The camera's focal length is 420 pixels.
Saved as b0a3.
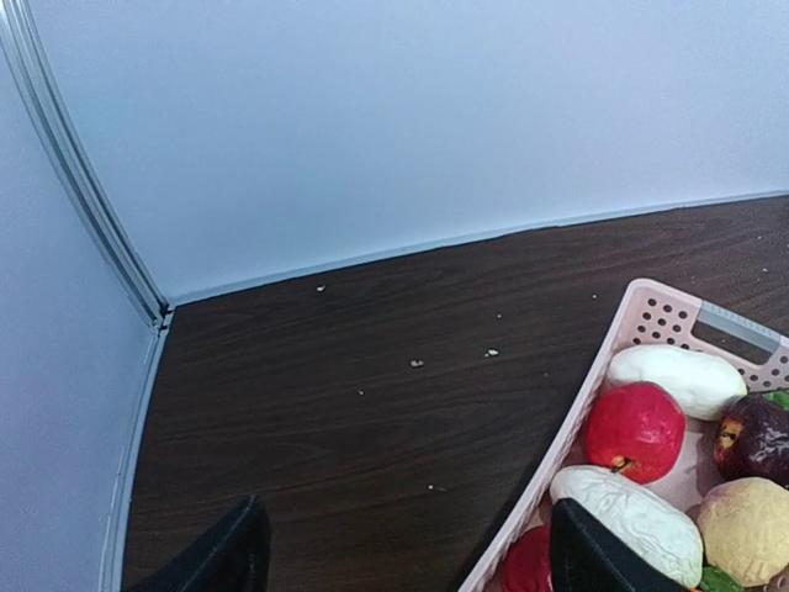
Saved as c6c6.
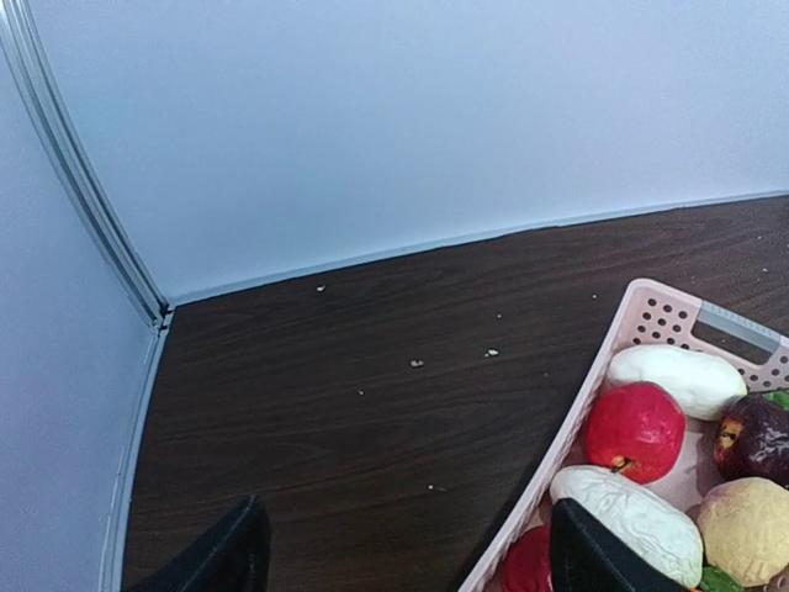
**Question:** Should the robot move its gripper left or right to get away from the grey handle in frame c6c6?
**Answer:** left

